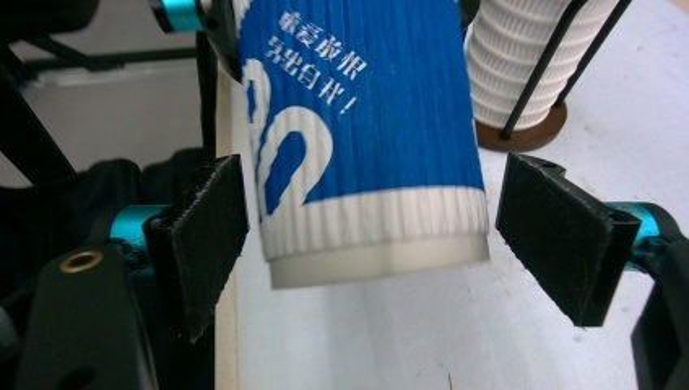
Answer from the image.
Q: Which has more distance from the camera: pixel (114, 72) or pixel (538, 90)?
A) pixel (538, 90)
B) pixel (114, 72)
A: B) pixel (114, 72)
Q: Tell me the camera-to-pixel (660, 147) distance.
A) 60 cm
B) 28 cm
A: B) 28 cm
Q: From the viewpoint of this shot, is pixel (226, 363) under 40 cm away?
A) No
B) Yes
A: B) Yes
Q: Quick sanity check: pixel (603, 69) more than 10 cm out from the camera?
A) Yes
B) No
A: A) Yes
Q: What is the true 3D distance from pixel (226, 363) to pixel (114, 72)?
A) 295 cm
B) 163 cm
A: B) 163 cm
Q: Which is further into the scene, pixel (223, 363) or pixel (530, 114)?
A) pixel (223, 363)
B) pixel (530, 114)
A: B) pixel (530, 114)
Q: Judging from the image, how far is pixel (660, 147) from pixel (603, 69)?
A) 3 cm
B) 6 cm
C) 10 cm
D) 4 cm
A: C) 10 cm
